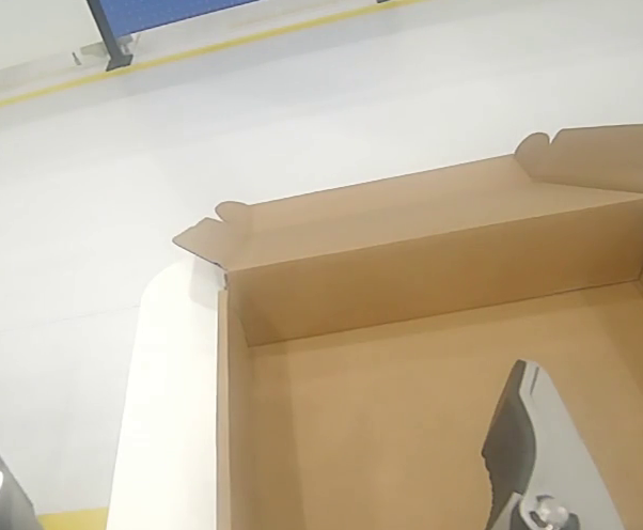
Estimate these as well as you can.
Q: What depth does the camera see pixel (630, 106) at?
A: Somewhere near 1.933 m.
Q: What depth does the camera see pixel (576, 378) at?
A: Somewhere near 0.357 m.
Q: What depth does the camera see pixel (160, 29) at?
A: Somewhere near 3.214 m.
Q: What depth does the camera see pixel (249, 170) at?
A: Somewhere near 2.018 m.
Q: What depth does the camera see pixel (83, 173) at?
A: Somewhere near 2.244 m.
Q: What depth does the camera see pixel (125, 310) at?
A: Somewhere near 1.578 m.
